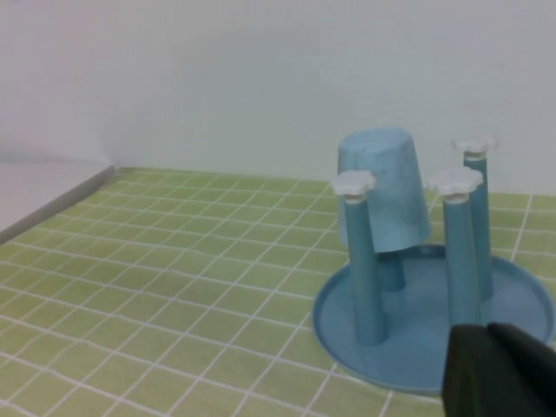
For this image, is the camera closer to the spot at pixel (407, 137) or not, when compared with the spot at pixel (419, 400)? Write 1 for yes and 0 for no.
0
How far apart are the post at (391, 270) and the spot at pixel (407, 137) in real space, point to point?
About 12.2 cm.
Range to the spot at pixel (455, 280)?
About 36.4 cm.
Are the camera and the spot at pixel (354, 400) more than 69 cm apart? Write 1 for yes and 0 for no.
0
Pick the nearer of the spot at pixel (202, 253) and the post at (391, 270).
The post at (391, 270).
